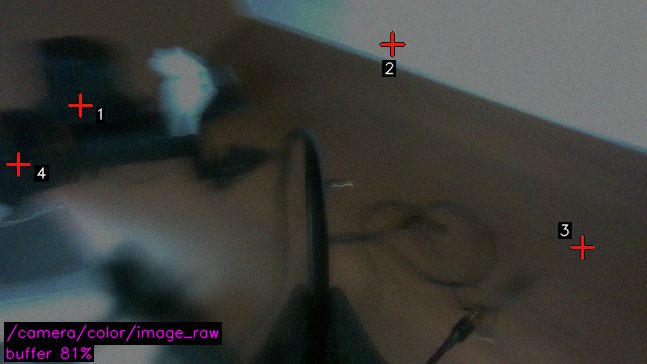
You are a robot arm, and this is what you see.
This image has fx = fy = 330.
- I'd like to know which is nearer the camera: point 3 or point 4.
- point 4
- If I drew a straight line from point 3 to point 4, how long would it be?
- 756mm
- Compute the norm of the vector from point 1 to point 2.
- 713mm
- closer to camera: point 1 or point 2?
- point 1
